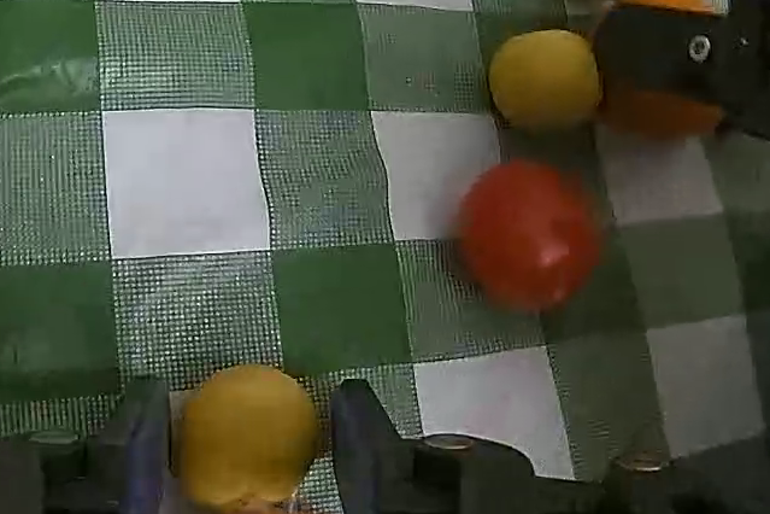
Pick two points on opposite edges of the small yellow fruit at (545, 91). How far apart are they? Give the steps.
Real size ≈ 2.3 cm
Edges: (537, 32), (551, 129)
Size in pixels = √((551 − 537)² + (129 − 32)²) = 98 px
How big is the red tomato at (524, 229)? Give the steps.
Real size ≈ 3.2 cm
Edges: (494, 168), (561, 302)
Size in pixels = √((561 − 494)² + (302 − 168)²) = 150 px
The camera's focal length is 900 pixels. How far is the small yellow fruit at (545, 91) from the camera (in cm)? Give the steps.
Distance = focal length × real size / size in pixels = 900 × 2.3 / 98 = 21.1 cm
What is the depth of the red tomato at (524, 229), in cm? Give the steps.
Distance = focal length × real size / size in pixels = 900 × 3.2 / 150 = 19.2 cm
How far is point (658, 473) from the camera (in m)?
0.088
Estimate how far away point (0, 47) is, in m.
0.184
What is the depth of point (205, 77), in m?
0.195
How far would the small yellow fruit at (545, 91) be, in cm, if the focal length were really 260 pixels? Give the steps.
Distance = focal length × real size / size in pixels = 260 × 2.3 / 98 = 6.1 cm
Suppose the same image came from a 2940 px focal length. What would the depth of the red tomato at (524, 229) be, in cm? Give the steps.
Distance = focal length × real size / size in pixels = 2940 × 3.2 / 150 = 62.7 cm
